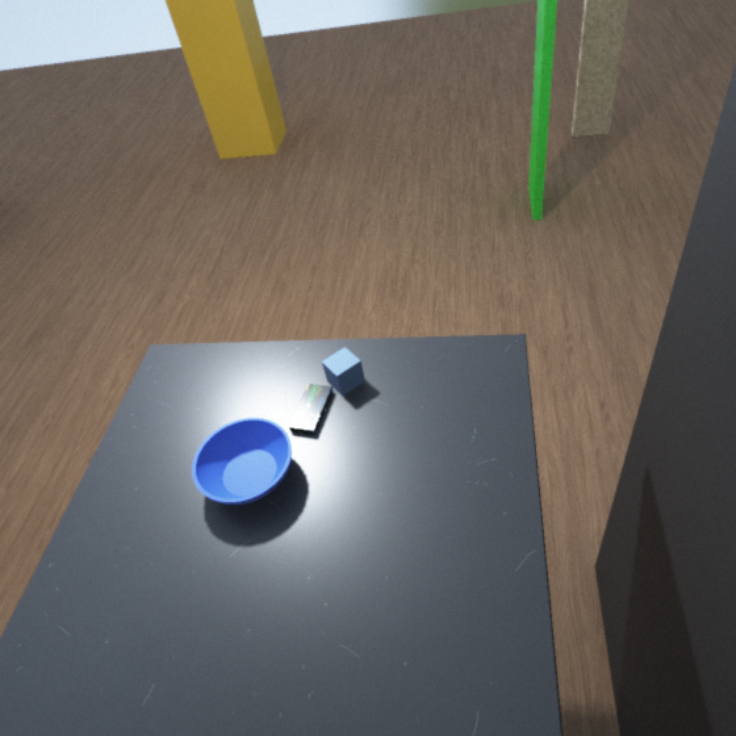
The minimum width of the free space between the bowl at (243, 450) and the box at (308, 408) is 26 mm.
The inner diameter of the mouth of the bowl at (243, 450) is 125 mm.
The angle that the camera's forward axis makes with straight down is 44 degrees.
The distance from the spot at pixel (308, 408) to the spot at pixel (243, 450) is 108 mm.
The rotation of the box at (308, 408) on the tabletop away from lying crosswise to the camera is 74 degrees.
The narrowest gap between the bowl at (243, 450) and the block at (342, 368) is 109 mm.
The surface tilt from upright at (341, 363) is 89 degrees.
